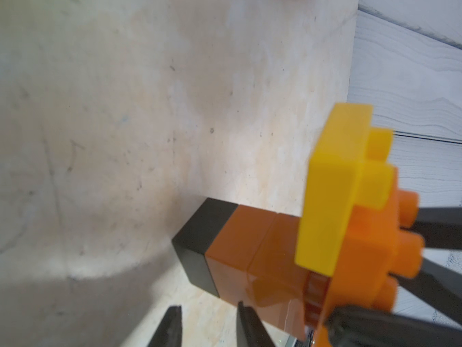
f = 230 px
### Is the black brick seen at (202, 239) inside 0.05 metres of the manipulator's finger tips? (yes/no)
yes

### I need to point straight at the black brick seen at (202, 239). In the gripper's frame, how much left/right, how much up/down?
0.001 metres left, 0.024 metres up

